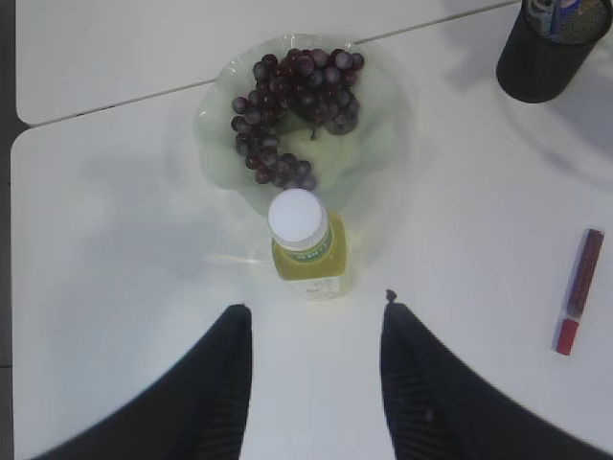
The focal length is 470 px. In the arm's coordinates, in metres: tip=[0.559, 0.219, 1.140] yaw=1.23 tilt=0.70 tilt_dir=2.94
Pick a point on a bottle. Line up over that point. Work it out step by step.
Bottle: at (304, 243)
Going straight down, the gripper lands at: (353, 365)
Offset right in the picture ≈ -0.027 m
Offset up in the picture ≈ 0.075 m
Picture right, in the arm's axes = (cos(yaw), sin(yaw)) = (cos(1.23), sin(1.23)) = (0.334, 0.942)
Picture up, in the arm's axes = (-sin(yaw), cos(yaw)) = (-0.942, 0.334)
Move = offset right × picture right + offset up × picture up = -0.027 × (0.334, 0.942) + 0.075 × (-0.942, 0.334) = (-0.080, 0.000) m
New position = tip + move = (0.559, 0.219) + (-0.080, 0.000) = (0.479, 0.219) m
Distance to move = √((-0.080)² + 0.000²) = 0.080 m
Already lined up (within 0.02 m)? 0.080 ≥ 0.02, so no
